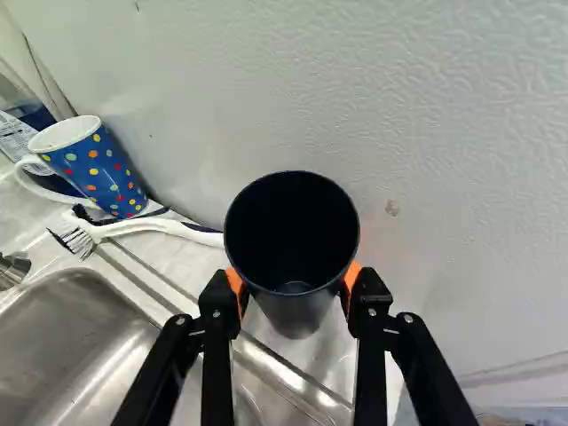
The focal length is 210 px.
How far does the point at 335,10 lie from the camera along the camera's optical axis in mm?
88

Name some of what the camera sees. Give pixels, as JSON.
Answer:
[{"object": "cup", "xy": [295, 306]}]

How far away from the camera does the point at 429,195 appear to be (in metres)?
0.120

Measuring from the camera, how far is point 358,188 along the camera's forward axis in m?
0.144

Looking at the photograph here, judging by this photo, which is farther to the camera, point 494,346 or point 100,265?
point 100,265

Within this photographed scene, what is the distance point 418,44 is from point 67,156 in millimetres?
372

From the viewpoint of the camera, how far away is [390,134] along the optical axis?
4.32 inches

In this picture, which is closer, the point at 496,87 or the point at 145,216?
the point at 496,87

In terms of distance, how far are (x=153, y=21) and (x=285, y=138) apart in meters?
0.118

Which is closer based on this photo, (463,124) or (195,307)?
(463,124)

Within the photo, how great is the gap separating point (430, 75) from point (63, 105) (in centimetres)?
49.0

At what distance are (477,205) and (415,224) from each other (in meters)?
0.034

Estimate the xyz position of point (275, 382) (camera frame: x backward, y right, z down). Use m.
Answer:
(-0.211, -0.017, 0.161)

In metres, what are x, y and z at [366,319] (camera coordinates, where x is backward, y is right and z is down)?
(-0.118, 0.041, 0.054)

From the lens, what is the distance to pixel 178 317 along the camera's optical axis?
0.123 m

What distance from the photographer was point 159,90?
7.31 inches

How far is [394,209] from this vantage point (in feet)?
0.456

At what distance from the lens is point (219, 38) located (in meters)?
0.124
